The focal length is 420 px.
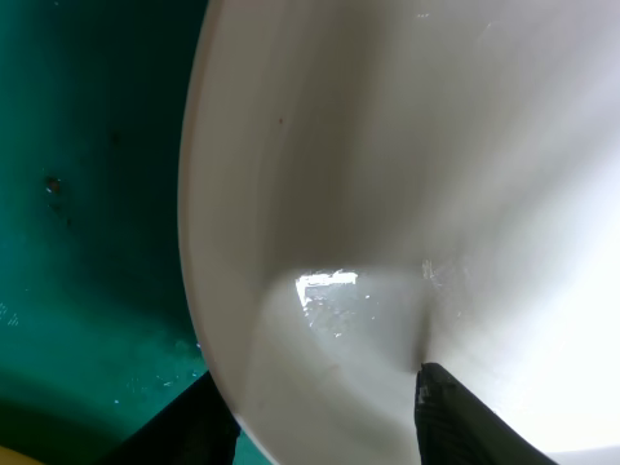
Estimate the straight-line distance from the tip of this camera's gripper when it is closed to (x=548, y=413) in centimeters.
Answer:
6.4

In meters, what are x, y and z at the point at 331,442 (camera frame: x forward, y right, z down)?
(0.095, 0.005, 0.048)

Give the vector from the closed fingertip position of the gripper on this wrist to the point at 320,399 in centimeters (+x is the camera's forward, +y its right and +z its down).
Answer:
(-0.2, -0.1, 0.3)

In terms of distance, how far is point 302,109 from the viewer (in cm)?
6.9

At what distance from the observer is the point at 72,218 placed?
0.08 m

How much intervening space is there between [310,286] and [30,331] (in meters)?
0.06

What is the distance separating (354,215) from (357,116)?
18 mm

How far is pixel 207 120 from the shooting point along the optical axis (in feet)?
0.22

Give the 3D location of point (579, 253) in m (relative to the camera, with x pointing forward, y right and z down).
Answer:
(0.086, 0.057, 0.005)

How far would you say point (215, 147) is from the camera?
0.07 meters

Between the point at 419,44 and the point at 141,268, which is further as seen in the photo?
the point at 141,268

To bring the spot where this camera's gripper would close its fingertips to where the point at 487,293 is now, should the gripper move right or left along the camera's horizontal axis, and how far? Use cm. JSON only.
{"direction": "right", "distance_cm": 3.5}

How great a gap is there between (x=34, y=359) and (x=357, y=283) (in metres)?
0.08

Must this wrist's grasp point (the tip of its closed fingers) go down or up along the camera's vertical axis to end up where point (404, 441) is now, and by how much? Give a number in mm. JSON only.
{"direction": "down", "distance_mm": 21}

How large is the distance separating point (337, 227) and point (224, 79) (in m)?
0.03

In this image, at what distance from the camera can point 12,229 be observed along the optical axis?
0.272 ft

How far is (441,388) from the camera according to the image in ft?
0.26

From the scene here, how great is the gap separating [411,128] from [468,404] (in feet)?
0.16

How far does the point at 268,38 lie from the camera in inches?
2.47

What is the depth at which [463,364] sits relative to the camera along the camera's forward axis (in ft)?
0.32

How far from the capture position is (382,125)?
71mm

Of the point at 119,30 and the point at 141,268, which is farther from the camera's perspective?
the point at 141,268

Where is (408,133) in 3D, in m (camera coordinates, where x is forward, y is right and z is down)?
(0.073, 0.017, -0.017)

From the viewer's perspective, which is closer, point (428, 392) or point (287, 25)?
point (287, 25)

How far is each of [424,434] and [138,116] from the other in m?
0.08
